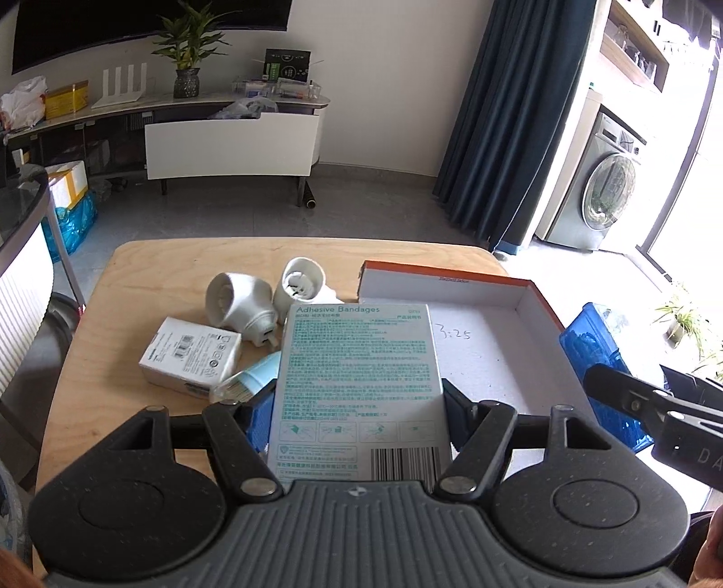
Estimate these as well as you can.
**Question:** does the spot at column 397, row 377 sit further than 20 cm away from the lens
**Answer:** No

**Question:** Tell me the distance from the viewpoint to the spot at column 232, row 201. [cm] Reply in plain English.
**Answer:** Looking through the camera, the spot at column 232, row 201 is about 121.2 cm away.

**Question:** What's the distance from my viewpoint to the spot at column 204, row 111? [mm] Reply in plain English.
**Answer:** The spot at column 204, row 111 has a depth from the camera of 907 mm.

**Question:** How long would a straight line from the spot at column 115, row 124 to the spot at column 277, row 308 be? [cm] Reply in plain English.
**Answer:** Straight-line distance, the spot at column 115, row 124 to the spot at column 277, row 308: 133.4 cm.

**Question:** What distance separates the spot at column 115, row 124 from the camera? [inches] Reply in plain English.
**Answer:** Measured from the camera, the spot at column 115, row 124 is 36.6 in away.

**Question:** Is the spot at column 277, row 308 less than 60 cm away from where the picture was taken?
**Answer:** Yes

